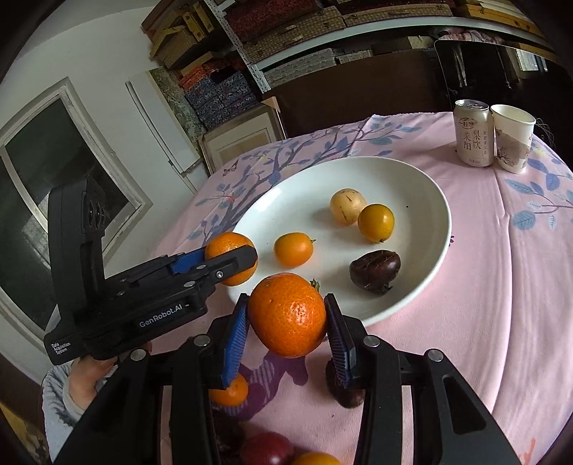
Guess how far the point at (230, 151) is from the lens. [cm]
127.8
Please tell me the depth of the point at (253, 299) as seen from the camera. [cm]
10.5
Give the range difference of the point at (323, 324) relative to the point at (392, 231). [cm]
-11.2
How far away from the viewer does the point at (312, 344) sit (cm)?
9.5
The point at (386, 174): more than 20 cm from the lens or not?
yep
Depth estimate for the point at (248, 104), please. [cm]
115.6
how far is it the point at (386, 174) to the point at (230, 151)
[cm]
124.0
